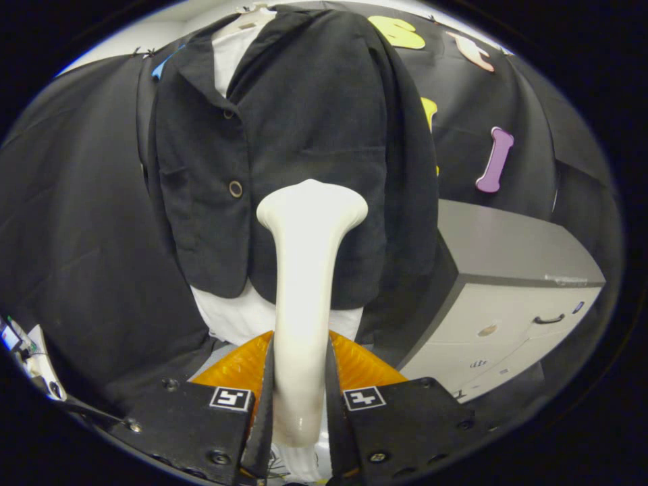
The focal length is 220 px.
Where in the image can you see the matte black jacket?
(297, 121)

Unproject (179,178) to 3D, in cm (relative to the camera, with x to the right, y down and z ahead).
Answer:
(-22.1, -11.8, 26.9)

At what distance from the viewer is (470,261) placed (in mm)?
224

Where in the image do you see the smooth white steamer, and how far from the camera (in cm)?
(307, 283), 12.8 cm

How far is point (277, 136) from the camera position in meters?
0.226

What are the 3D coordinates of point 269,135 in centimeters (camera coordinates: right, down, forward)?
(-6.3, -15.1, 22.8)

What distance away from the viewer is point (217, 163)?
0.253m

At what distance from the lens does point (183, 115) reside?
0.222 meters

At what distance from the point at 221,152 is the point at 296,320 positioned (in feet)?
0.860

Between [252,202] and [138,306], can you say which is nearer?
[252,202]

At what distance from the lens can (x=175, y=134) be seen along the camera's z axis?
237 millimetres

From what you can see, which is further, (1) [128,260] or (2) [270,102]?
(1) [128,260]

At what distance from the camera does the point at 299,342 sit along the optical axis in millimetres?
109

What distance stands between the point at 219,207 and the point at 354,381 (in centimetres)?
28.8

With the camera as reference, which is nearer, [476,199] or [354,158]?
[354,158]

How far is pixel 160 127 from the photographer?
0.774 feet

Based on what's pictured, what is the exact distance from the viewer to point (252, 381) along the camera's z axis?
7.5 centimetres

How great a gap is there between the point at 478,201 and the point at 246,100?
0.753 metres

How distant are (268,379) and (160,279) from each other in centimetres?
100.4
